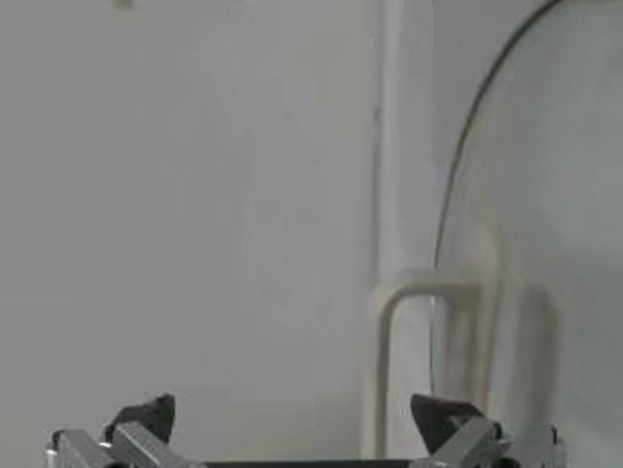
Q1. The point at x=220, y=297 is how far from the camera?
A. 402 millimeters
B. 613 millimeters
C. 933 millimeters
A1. B

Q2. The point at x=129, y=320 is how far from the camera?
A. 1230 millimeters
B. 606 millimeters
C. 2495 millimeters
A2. B

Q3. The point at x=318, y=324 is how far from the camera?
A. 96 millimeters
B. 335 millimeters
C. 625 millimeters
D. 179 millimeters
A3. C

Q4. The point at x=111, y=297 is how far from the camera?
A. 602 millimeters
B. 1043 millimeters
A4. A

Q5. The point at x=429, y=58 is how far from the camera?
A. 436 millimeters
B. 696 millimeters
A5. A

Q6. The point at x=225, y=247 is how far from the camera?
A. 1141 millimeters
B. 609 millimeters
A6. B

